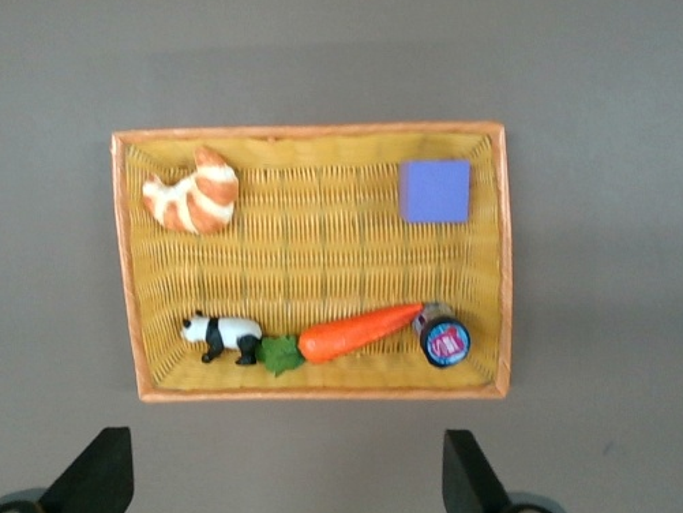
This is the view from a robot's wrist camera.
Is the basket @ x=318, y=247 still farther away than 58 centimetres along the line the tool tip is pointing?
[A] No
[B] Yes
A

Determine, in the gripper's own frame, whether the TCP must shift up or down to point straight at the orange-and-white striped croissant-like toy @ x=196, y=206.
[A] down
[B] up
B

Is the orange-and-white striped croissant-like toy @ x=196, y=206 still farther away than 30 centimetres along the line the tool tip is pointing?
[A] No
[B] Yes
B

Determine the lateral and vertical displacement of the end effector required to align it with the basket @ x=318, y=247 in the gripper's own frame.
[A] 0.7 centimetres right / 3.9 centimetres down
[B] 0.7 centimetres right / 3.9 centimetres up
B

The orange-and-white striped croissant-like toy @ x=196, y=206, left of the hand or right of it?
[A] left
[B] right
A

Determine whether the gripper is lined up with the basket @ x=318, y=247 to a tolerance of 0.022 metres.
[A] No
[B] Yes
A

